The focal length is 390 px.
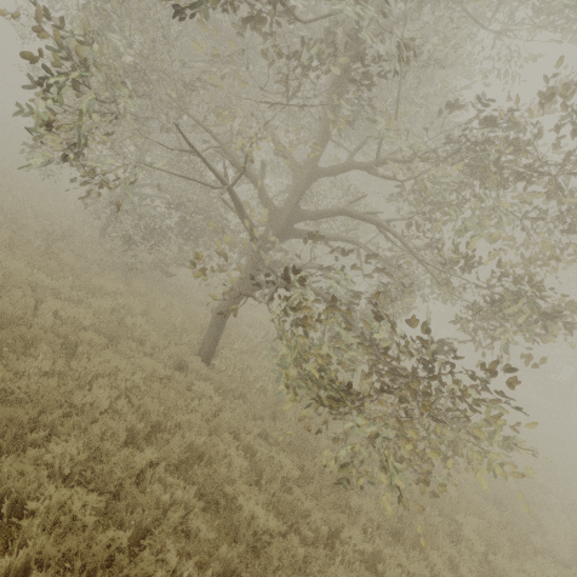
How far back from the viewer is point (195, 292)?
1523cm

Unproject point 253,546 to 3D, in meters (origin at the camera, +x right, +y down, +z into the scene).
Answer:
(-0.48, 3.60, 5.46)

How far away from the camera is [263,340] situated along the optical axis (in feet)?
43.2

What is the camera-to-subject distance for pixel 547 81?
16.2 feet

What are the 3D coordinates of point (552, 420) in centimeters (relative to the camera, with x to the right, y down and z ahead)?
(1750, 871, 2570)

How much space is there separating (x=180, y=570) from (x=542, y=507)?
1023cm

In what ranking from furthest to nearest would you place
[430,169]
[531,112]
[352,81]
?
1. [430,169]
2. [352,81]
3. [531,112]

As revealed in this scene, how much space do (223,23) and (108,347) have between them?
895 cm

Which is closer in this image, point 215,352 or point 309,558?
point 309,558

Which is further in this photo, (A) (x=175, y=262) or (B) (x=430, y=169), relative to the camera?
(A) (x=175, y=262)

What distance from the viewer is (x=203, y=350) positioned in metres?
9.70

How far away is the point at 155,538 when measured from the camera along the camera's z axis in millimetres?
4467

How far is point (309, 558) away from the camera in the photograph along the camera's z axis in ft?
17.9

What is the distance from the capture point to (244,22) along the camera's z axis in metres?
5.15

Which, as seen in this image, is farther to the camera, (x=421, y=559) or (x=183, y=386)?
(x=183, y=386)

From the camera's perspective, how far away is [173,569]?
4.61 meters

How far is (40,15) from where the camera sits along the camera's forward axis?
148 inches

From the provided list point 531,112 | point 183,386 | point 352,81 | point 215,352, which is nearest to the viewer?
point 531,112

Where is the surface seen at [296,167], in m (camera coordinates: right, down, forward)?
(0.18, -2.81, 8.98)

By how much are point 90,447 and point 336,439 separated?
3.54m

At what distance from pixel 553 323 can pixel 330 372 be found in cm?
408

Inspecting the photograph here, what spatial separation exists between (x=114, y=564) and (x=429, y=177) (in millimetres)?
6971

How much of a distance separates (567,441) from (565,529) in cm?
1340
